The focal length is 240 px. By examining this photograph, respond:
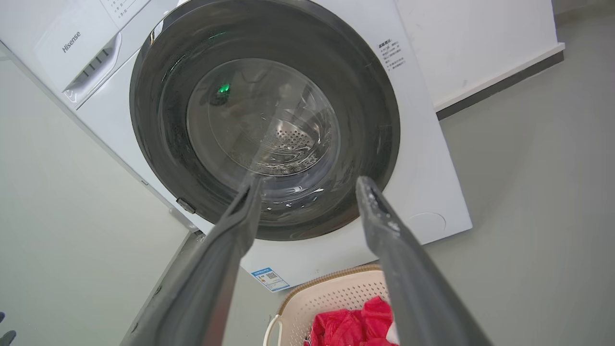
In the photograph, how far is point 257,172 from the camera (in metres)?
0.549

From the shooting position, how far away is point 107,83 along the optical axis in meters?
0.425

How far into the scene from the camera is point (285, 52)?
360 millimetres

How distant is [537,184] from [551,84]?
518 millimetres

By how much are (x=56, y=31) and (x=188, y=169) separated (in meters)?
0.335

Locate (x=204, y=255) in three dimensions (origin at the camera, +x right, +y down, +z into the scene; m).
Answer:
(-0.032, 0.027, 0.074)

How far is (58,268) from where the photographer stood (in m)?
0.854

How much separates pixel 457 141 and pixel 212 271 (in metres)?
1.036

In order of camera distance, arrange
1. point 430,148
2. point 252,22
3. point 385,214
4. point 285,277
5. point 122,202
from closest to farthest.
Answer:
point 385,214 → point 252,22 → point 430,148 → point 285,277 → point 122,202

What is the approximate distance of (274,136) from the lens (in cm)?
50.0

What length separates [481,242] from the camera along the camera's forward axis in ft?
1.870

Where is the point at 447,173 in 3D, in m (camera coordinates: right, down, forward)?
(0.305, 0.006, 0.501)

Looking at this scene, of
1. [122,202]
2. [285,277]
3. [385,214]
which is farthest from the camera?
[122,202]

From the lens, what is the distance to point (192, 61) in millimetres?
380

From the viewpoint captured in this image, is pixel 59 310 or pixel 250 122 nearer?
pixel 250 122

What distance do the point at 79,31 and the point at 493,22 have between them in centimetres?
118.7

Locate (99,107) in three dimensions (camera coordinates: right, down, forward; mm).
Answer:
(-402, -123, 448)

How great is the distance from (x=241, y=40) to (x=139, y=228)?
123.1 cm

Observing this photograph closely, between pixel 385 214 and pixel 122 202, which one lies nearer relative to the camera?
pixel 385 214

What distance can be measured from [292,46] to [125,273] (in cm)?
126.2

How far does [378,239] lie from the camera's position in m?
0.083

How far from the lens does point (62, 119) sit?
1049 millimetres
